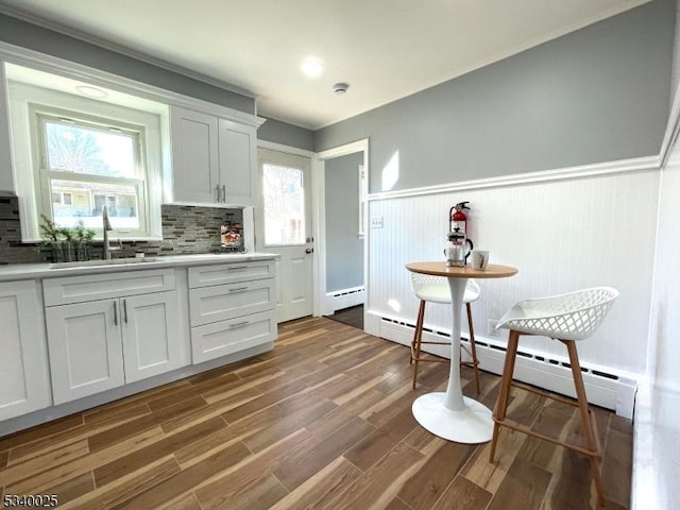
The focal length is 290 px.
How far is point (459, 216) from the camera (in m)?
2.375
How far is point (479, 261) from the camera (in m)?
1.653
